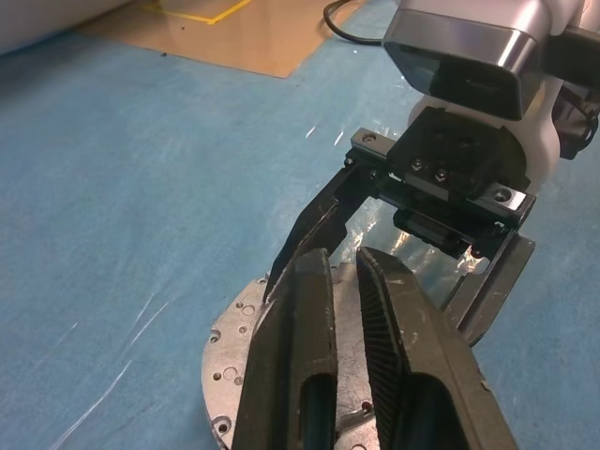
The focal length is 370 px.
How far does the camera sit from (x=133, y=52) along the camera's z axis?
420mm

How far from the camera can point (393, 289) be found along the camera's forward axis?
7.6 cm

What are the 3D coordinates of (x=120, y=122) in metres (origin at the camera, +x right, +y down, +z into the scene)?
(-0.161, -0.094, 0.322)

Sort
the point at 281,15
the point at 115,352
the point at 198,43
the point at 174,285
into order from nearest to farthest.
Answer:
1. the point at 115,352
2. the point at 174,285
3. the point at 198,43
4. the point at 281,15

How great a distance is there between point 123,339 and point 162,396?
38mm

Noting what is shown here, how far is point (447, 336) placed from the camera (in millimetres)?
67

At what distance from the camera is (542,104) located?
0.126m

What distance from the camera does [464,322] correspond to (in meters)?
0.117

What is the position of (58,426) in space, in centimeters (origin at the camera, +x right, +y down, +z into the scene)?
(-10.7, 8.7, 15.8)

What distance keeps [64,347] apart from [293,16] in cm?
48.8

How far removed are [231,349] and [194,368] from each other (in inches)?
1.88

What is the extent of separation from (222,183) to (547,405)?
0.750 ft

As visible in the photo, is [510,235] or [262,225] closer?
[510,235]

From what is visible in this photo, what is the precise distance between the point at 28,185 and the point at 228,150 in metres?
0.148

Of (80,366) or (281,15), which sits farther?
(281,15)

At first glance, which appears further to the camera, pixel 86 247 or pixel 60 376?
pixel 86 247

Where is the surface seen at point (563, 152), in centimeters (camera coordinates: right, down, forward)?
(10.7, -3.1, 14.9)

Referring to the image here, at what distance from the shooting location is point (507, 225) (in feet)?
0.440

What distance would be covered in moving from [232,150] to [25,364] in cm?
19.0

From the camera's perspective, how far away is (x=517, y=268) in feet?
0.419

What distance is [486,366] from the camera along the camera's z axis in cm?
18.5

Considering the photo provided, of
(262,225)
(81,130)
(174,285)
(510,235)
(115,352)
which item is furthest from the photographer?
(81,130)

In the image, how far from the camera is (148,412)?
0.163m
